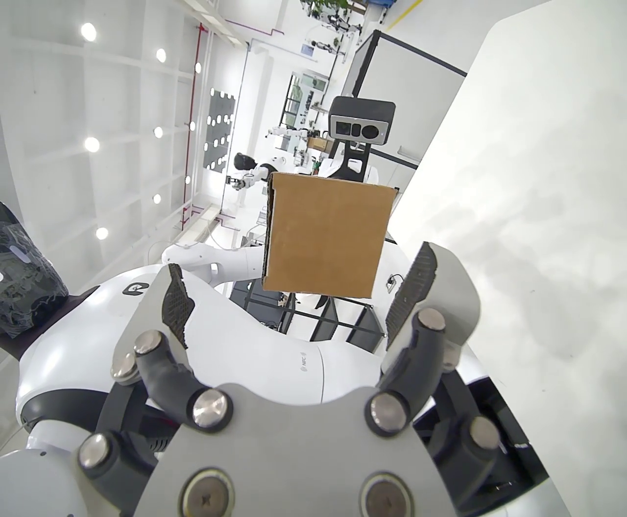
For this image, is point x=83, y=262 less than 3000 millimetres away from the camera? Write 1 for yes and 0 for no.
0
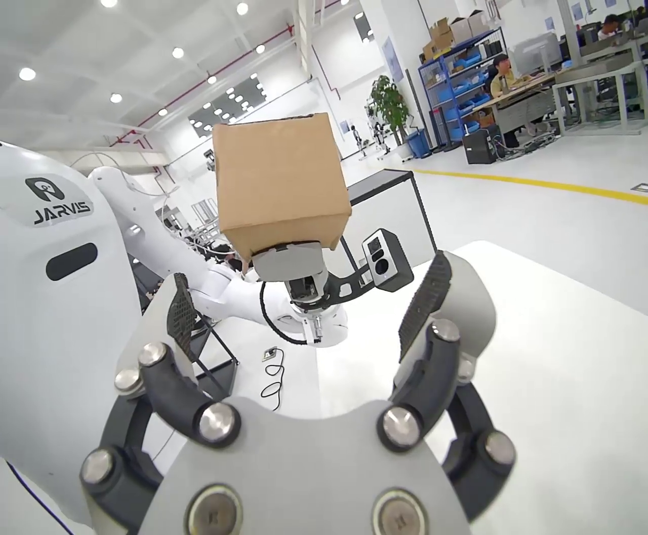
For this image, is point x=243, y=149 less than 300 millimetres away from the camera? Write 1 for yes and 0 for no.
1
